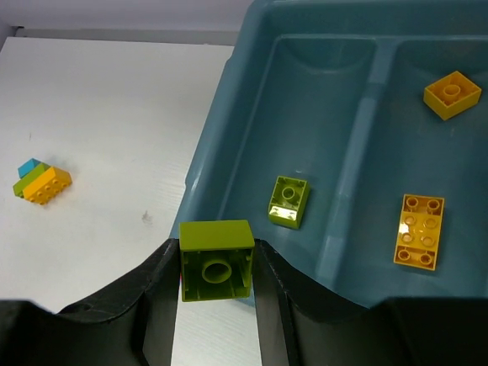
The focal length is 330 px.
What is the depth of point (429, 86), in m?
0.311
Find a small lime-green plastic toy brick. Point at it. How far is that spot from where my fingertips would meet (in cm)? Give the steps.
Where the fingertips would meet: pixel (215, 247), depth: about 14.9 cm
Small lime-green plastic toy brick: pixel (217, 248), depth: about 13.6 cm
Forward = object depth - fingertip depth = 13.6 - 14.9 = -1.3 cm
Right of the fingertips: about 0.1 cm
Down from the fingertips: about -0.1 cm
Distance = sqrt(forward^2 + right^2 + down^2) = sqrt((-1.3)^2 + 0.1^2 + (-0.1)^2) = 1.3 cm
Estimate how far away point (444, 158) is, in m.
0.307
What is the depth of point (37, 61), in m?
0.612
